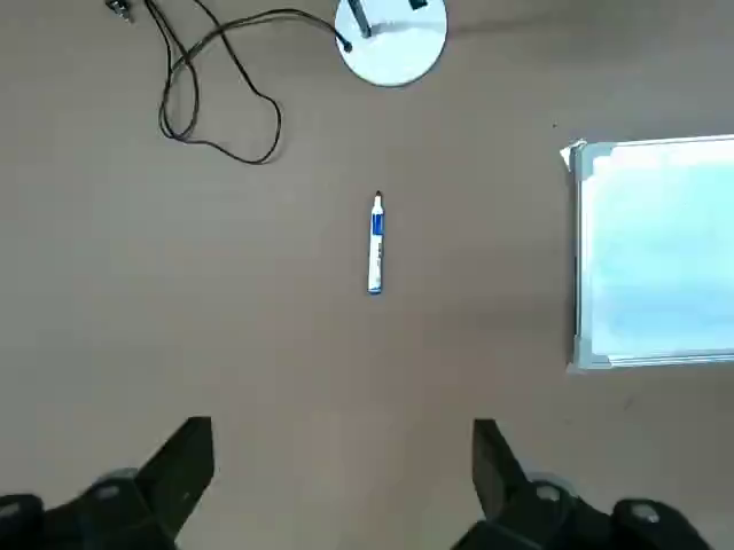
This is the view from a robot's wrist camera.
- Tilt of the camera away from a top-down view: 8°
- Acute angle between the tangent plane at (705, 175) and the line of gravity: 89°
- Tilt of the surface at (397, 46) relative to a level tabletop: 6°
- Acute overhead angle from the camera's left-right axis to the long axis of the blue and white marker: 88°
